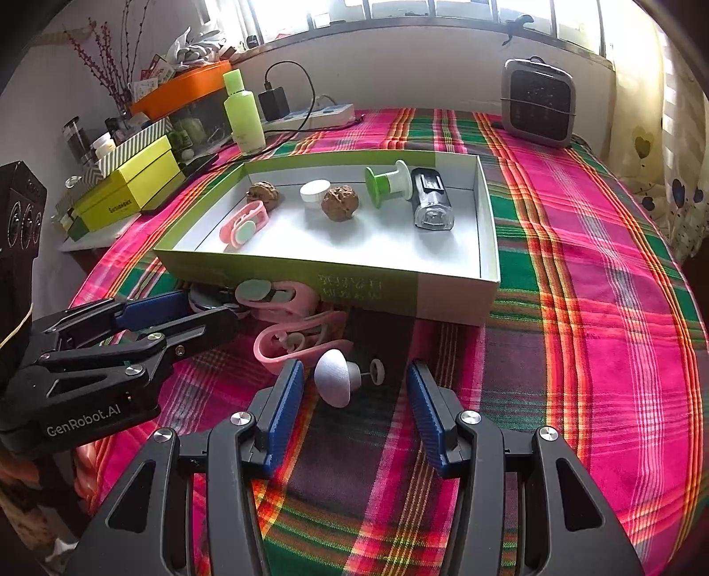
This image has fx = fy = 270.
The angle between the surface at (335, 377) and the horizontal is 31°.
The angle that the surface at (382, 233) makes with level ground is 1°.
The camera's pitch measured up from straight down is 41°.
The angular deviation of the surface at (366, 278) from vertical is 4°.
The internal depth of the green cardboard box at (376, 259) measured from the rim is 4 centimeters.
